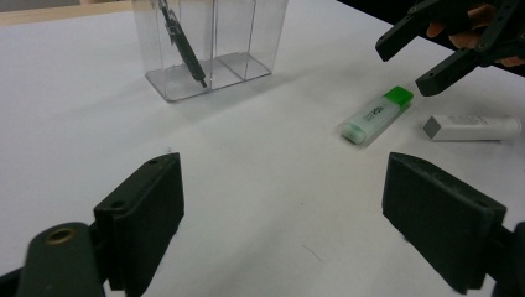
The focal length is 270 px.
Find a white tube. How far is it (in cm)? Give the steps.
Pixel: (447, 128)
Endpoints: (472, 115), (472, 140)
Apparent size = 140 − 115 = 25 px
Physical size ≈ 2.4 cm
Distance = focal length × physical size / apparent size = 270 × 2.4 / 25 = 25.9 cm
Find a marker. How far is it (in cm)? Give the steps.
Pixel: (365, 124)
Endpoints: (369, 103), (386, 126)
Apparent size = √((386 − 369)² + (126 − 103)²) = 29 px
Physical size ≈ 2.8 cm
Distance = focal length × physical size / apparent size = 270 × 2.8 / 29 = 26.1 cm
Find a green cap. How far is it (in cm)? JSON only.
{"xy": [400, 95], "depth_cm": 28.5}
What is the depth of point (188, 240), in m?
0.154
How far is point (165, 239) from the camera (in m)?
0.081
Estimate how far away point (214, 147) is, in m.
0.211
